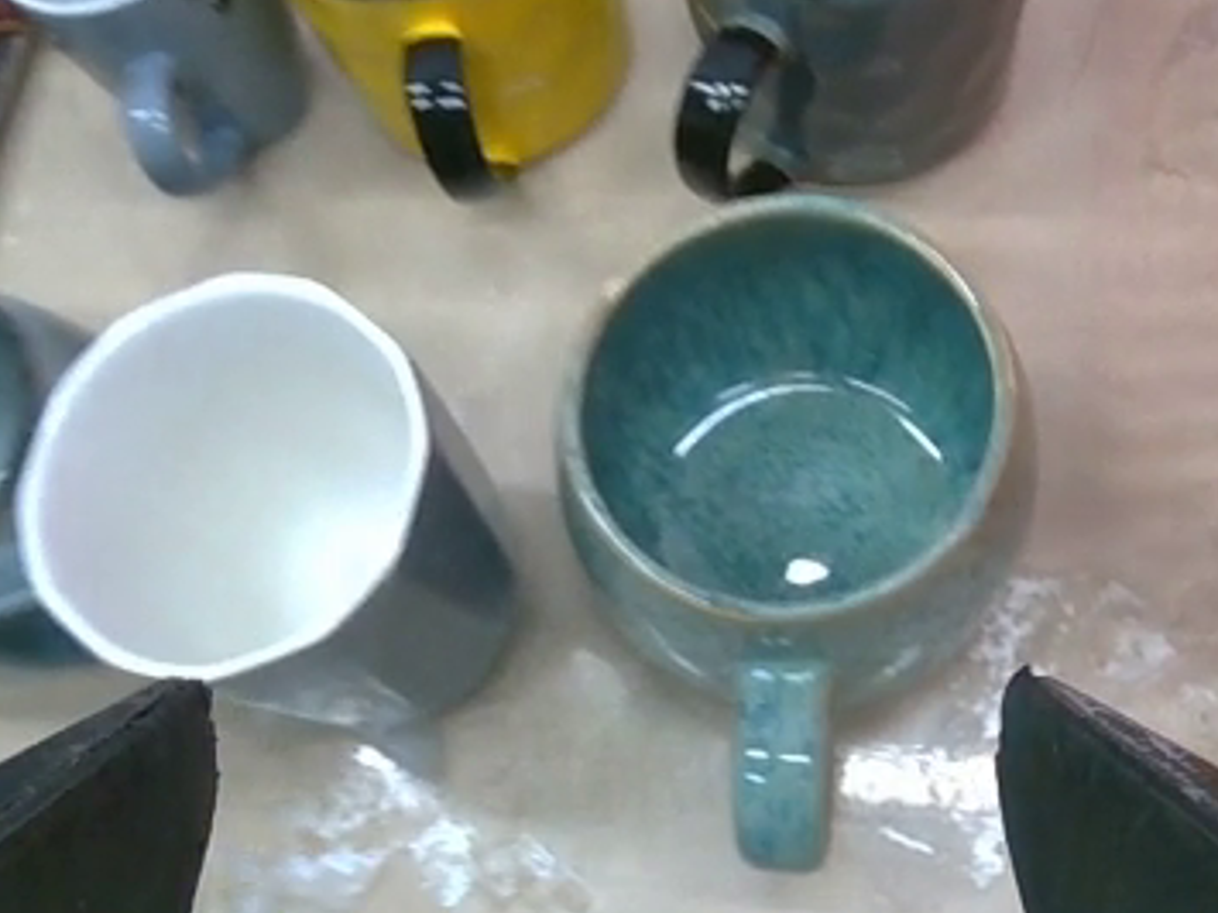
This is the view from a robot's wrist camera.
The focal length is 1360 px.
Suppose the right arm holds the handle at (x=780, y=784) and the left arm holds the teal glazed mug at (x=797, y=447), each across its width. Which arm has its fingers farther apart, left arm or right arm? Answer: left arm
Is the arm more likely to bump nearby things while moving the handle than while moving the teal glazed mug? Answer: no
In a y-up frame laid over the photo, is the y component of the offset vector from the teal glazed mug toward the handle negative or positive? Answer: negative
